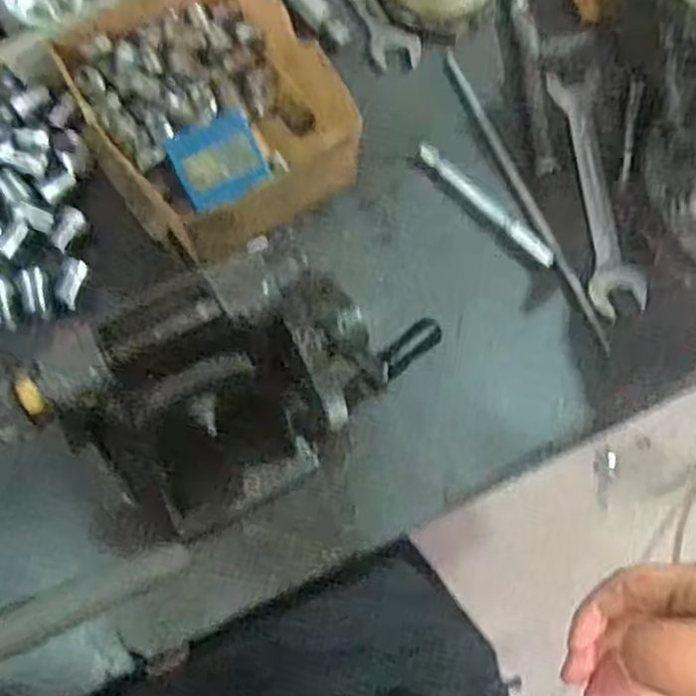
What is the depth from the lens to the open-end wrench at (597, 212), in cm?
49.4
